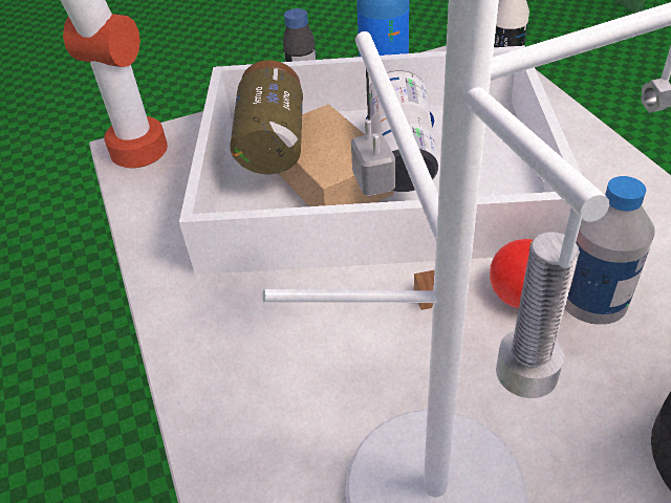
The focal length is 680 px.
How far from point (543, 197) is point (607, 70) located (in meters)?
1.763

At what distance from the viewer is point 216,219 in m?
0.665

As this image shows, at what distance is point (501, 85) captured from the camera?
35.13 inches

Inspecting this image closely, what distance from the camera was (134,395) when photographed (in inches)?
55.88

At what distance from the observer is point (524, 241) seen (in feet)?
2.087

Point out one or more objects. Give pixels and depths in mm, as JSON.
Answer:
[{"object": "jar", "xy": [267, 118], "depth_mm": 702}, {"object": "nut", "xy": [656, 95], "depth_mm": 296}, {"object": "charger", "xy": [372, 162], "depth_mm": 470}, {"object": "bottle", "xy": [611, 255], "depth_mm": 574}]

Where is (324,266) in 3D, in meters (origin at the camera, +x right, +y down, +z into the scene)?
(-0.012, 0.016, 0.713)

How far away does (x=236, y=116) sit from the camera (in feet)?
2.391

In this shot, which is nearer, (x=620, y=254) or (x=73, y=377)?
(x=620, y=254)

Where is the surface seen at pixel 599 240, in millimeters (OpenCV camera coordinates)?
(223, -9, 575)

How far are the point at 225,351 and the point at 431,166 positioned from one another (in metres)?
0.273

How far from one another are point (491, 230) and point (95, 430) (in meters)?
1.011

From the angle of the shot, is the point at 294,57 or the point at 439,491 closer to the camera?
the point at 439,491

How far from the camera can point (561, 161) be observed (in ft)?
0.696

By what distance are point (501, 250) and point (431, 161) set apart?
0.376ft

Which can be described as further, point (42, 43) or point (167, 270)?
point (42, 43)

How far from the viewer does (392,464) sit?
1.755 feet

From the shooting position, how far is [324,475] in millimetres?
547
